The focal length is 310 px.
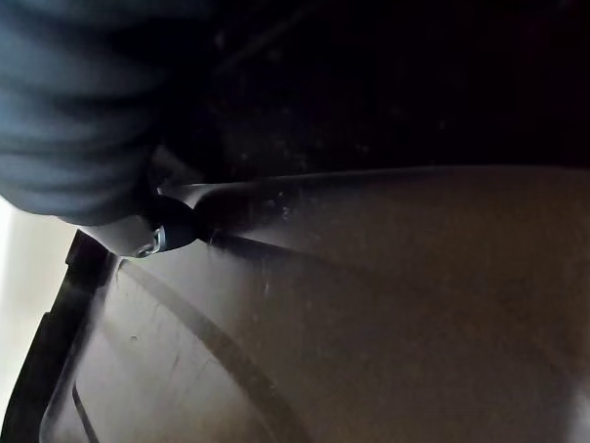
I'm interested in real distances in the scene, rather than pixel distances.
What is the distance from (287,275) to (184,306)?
0.196 ft

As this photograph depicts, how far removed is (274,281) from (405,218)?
0.047 metres

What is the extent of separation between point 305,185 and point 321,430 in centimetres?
7.3

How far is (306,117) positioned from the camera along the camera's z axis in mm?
89

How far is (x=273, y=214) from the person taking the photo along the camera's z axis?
10.6 centimetres

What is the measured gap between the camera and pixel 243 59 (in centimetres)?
8.7

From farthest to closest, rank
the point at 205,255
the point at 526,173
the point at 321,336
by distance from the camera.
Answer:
the point at 205,255, the point at 321,336, the point at 526,173

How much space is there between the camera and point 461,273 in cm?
7.0

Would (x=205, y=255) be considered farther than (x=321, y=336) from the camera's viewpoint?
Yes

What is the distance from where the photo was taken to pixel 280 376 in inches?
3.81

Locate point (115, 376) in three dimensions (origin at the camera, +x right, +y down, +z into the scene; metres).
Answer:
(-0.097, 0.084, 0.160)

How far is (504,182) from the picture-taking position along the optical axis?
0.068 metres

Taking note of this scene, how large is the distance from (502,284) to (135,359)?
16.0cm

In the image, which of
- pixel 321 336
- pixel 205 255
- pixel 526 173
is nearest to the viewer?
pixel 526 173

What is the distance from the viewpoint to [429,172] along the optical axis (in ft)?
0.252

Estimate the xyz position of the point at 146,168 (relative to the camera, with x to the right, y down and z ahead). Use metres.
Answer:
(-0.041, -0.014, 0.084)

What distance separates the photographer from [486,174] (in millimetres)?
70

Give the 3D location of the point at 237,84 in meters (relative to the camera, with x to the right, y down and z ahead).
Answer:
(-0.017, -0.040, 0.092)

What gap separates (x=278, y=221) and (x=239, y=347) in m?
0.048

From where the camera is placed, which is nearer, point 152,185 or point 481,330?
point 481,330

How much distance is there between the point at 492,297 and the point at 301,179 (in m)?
0.060

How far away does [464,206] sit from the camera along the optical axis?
7.2 cm
